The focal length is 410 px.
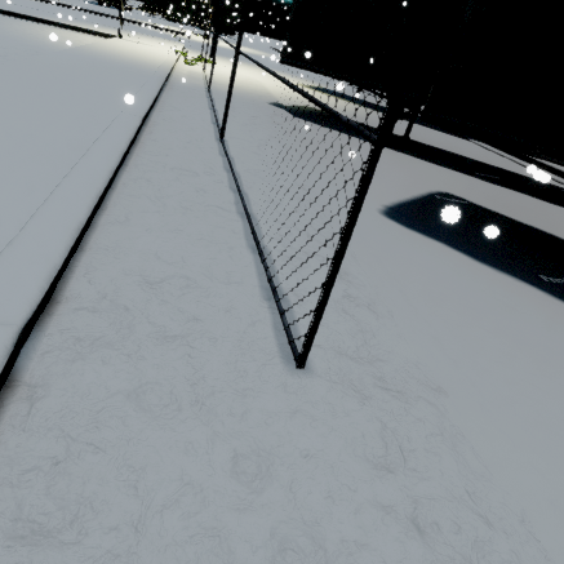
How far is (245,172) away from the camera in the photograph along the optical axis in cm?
551

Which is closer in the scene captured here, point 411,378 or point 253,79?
point 411,378

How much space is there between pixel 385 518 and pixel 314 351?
3.30 ft

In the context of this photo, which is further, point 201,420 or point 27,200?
point 27,200

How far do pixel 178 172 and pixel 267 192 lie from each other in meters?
1.13

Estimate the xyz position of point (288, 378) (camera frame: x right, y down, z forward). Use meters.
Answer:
(0.03, 0.54, 2.48)

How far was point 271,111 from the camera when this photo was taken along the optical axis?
34.2 ft

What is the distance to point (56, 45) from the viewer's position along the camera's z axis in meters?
11.6

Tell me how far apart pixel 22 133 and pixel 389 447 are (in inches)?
186

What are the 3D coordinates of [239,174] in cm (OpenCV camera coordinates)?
(-58, -145, 538)

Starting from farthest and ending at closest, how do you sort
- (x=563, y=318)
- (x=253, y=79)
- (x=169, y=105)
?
(x=253, y=79) > (x=169, y=105) > (x=563, y=318)

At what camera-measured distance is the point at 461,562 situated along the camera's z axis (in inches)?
75.2

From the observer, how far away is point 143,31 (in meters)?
27.8

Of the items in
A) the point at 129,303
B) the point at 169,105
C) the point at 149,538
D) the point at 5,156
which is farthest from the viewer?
the point at 169,105

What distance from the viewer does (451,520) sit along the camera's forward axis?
2042 mm

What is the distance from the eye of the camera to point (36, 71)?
23.6ft

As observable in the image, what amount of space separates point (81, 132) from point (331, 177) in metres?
3.81

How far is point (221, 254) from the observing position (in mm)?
3487

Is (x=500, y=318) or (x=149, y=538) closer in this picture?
(x=149, y=538)

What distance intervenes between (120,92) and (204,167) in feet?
11.7

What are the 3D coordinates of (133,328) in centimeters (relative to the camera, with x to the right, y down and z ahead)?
(-91, 27, 250)

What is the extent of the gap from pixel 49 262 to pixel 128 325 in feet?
2.13

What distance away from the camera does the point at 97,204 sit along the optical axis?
351 cm
